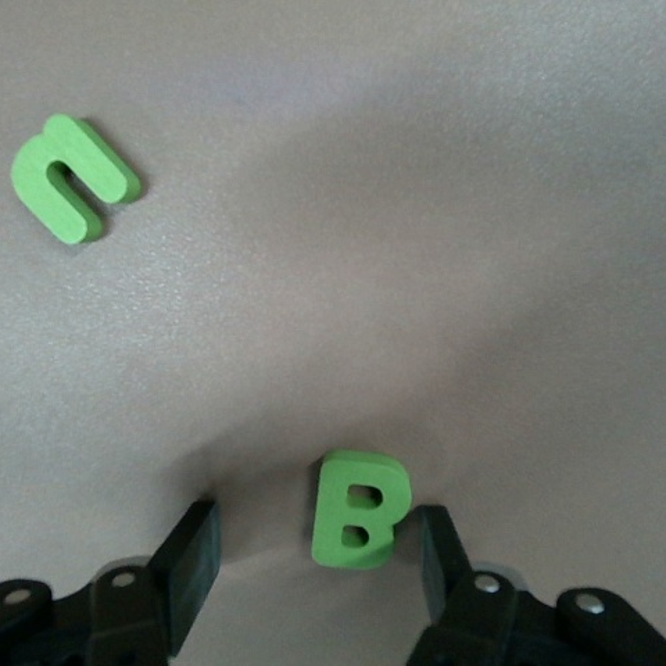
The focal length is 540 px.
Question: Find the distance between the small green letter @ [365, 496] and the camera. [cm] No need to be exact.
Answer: Approx. 15 cm

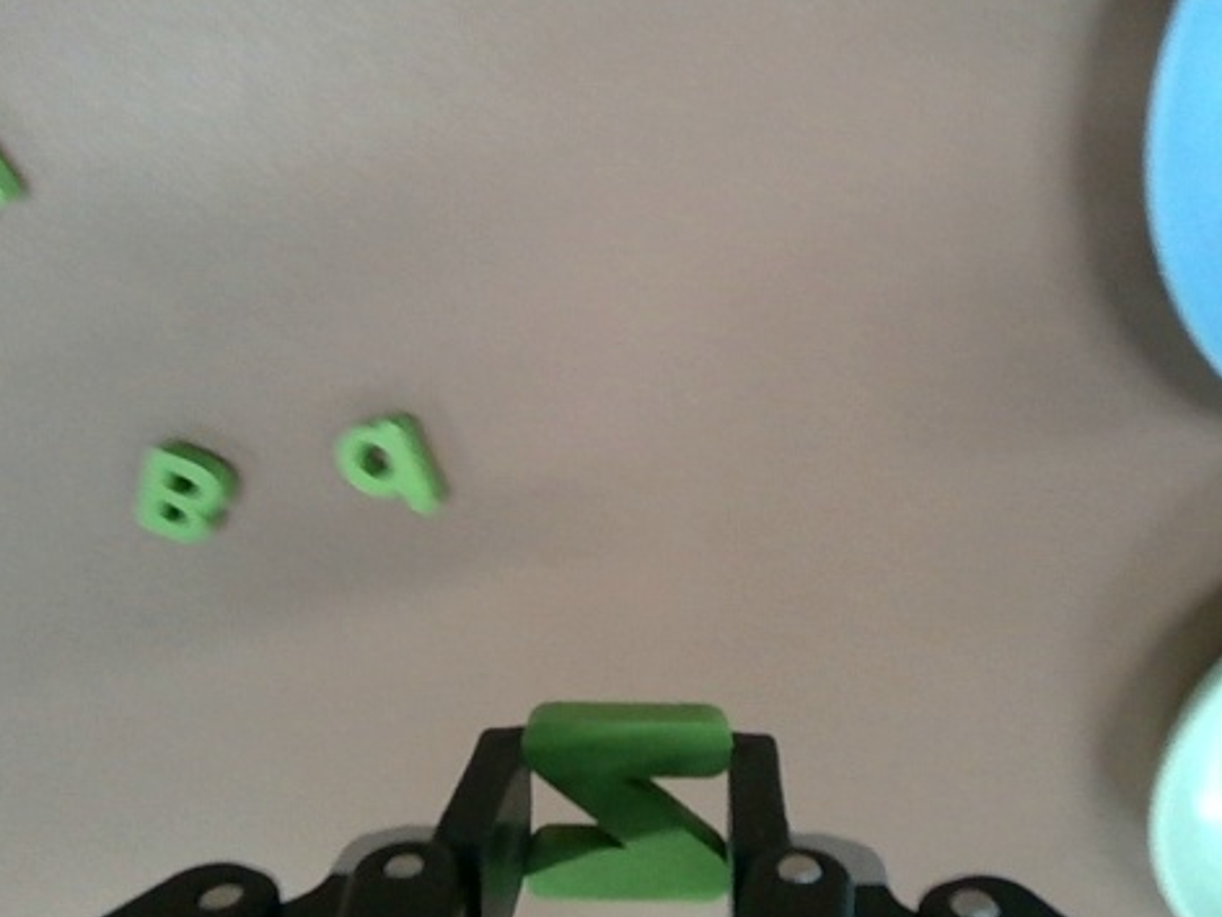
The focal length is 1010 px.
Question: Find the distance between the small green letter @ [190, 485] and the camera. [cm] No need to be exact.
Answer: Approx. 32 cm

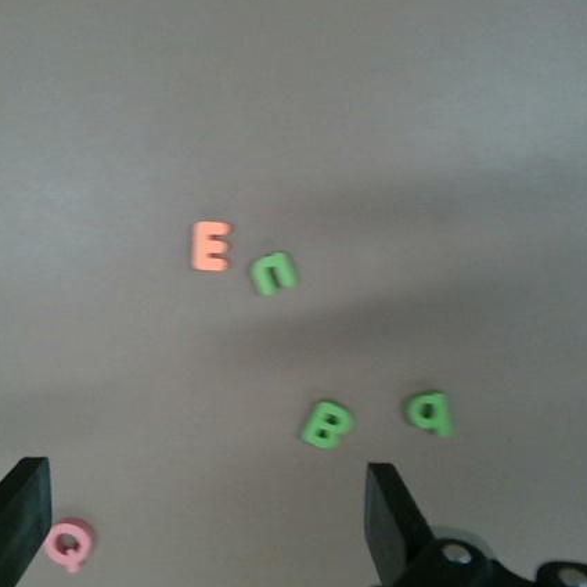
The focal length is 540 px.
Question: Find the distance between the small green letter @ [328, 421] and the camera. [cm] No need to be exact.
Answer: Approx. 37 cm

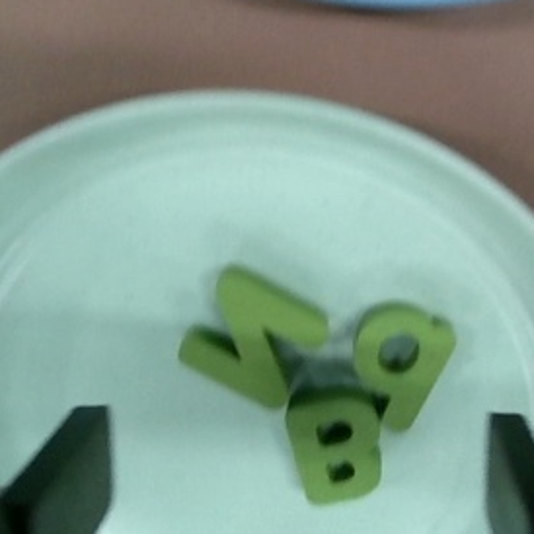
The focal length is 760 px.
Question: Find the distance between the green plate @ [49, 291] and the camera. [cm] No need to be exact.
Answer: Approx. 19 cm

